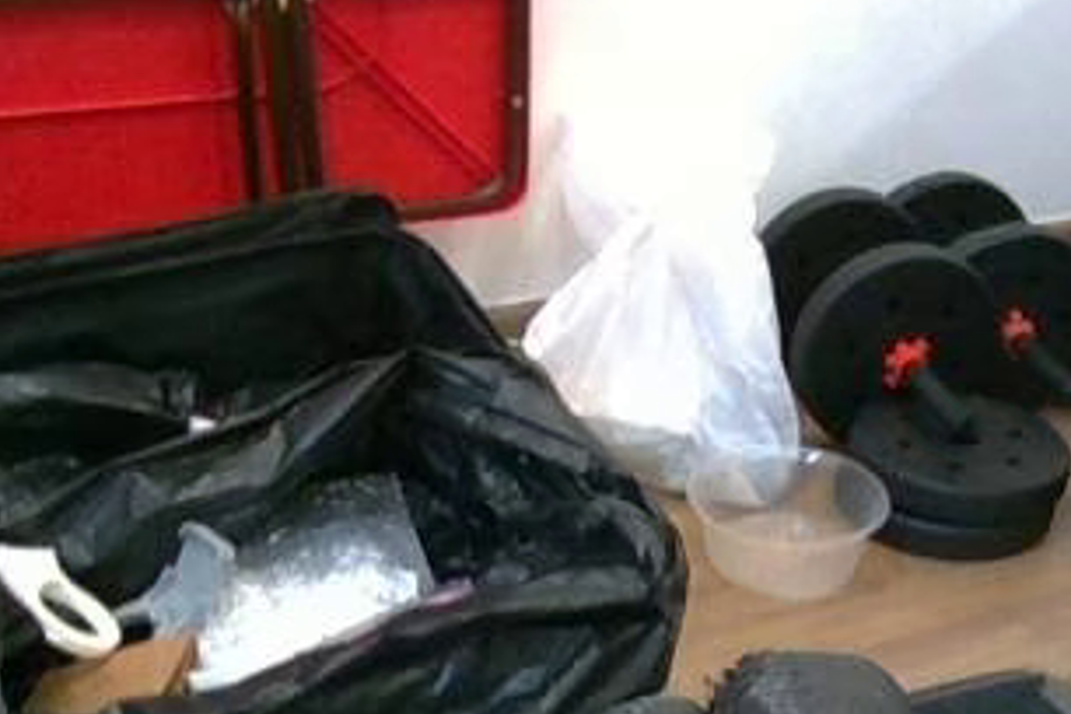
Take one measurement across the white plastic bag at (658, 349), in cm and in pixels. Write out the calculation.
True size: about 36.5 cm
Opposite edges: (633, 112), (673, 488)
Apparent size = sqrt((673 - 633)^2 + (488 - 112)^2) = 378 px
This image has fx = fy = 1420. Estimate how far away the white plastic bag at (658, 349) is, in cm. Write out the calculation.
Distance from the camera = focal length * true size / apparent size = 1420 * 36.5 / 378 = 137.1 cm
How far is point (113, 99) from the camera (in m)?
1.130
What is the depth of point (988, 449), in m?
1.244
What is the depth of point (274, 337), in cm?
100.2
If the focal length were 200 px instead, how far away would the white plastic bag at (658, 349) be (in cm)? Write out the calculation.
Distance from the camera = focal length * true size / apparent size = 200 * 36.5 / 378 = 19.3 cm
